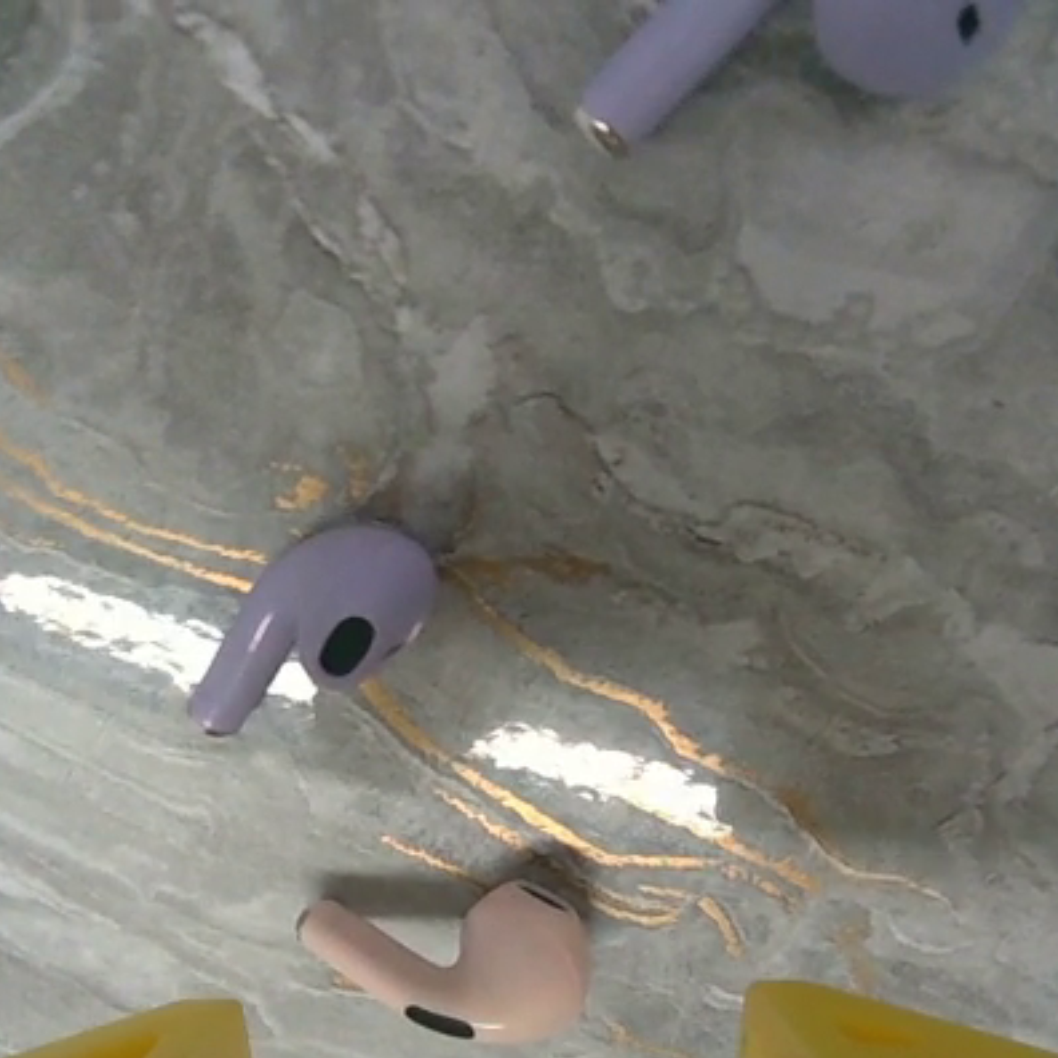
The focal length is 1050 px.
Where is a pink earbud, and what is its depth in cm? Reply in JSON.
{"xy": [466, 971], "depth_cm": 11.5}
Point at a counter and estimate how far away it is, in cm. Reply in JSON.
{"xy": [907, 615], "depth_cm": 9.8}
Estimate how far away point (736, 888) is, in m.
0.11
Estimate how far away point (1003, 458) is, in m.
0.09
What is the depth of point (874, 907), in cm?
11.1
